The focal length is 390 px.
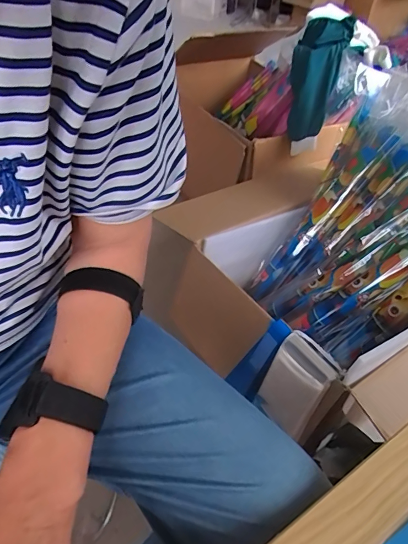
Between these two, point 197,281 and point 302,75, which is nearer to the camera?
point 197,281

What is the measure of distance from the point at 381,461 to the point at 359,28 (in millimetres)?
989

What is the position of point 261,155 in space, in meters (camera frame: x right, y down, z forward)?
(0.160, -0.322, 1.087)

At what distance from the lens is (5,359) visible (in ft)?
1.132

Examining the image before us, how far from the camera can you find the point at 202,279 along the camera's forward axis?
2.492ft

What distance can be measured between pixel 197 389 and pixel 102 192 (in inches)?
8.04

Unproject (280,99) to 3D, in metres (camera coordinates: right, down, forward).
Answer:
(0.203, -0.456, 1.033)

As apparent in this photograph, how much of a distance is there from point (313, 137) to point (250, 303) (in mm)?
597

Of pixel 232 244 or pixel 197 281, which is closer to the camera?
pixel 197 281

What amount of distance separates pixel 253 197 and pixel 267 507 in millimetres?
843

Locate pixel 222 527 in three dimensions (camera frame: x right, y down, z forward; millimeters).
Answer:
(16, 215, 329)

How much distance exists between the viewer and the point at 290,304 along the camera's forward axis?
83.7 cm

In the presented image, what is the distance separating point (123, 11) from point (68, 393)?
22.6cm

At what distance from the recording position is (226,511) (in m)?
0.329

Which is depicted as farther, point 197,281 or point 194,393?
point 197,281

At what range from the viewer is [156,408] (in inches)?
14.03

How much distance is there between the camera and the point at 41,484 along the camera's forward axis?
24.2cm

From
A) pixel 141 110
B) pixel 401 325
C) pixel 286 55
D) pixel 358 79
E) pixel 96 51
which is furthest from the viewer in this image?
pixel 286 55

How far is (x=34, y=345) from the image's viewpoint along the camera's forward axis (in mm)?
356

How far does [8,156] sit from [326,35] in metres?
0.992

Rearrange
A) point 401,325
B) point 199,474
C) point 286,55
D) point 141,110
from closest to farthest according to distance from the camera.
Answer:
point 141,110, point 199,474, point 401,325, point 286,55

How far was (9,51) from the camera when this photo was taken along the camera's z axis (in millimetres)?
173

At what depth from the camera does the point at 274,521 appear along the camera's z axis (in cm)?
31.7
